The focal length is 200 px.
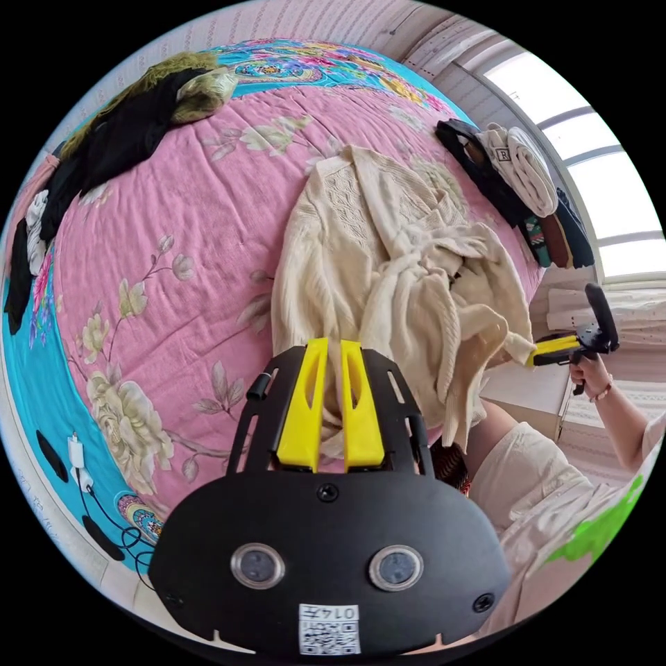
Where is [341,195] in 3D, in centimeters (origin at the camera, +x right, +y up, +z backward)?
(0.9, 20.8, -23.9)

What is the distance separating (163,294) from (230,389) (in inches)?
5.52

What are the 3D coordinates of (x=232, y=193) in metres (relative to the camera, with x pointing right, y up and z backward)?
(-0.136, 0.192, -0.192)

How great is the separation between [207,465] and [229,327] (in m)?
0.171

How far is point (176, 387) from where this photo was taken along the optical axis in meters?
0.179

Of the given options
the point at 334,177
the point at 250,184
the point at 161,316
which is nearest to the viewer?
the point at 161,316

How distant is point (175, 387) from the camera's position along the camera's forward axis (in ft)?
0.586

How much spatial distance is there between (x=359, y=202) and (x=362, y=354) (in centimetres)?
25.8

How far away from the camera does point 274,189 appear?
0.688ft

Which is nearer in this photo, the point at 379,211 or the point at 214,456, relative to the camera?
the point at 214,456

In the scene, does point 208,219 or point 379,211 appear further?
point 379,211

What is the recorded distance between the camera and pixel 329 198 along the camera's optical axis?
23.0 cm

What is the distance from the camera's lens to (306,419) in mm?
74

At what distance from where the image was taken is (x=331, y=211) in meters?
0.224

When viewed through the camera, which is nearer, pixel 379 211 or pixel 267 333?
pixel 267 333

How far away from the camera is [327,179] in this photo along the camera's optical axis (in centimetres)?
22.9

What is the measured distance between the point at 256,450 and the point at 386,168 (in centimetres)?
41.4

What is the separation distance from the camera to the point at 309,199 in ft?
0.687

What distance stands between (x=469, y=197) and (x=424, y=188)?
181 millimetres

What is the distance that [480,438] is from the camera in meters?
0.396

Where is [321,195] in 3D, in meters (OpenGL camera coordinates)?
(-0.018, 0.187, -0.215)

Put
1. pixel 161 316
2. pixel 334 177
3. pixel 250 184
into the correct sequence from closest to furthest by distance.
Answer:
pixel 161 316 < pixel 250 184 < pixel 334 177

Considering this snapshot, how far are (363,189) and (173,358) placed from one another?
35.4cm
